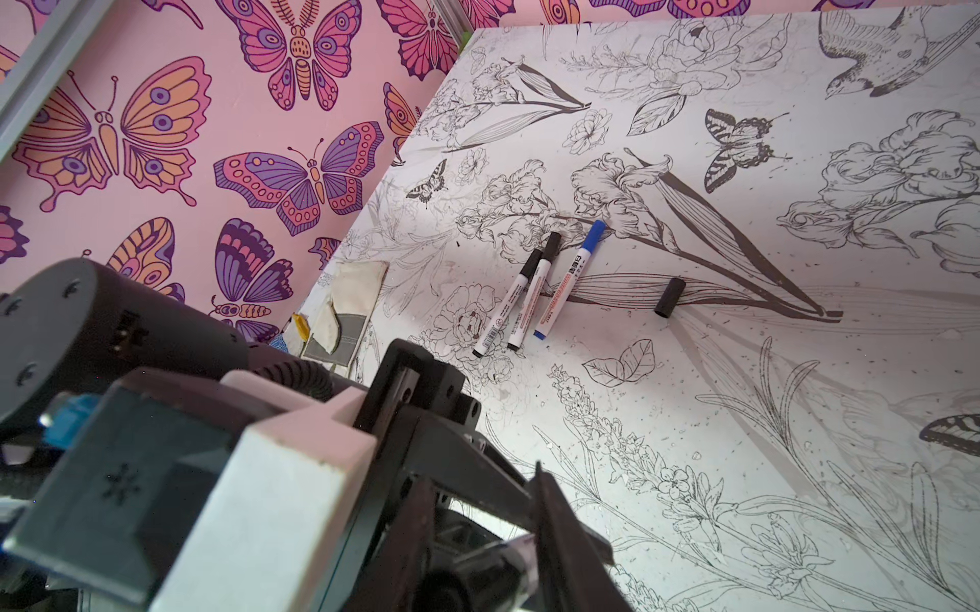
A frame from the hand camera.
**Distance, please: fingertips to the pen at (x=498, y=320). Measure in mm. Number only.**
304

**In which direction and by how much should the end effector translate sideways to align with the blue cap at (x=597, y=230)? Measure in mm. Number only. Use signs: + is right.**
130

**How far is the black plastic cap at (x=675, y=287) laterally from where the fingertips are? Measure in mm. Number only. Positive means right.**
180

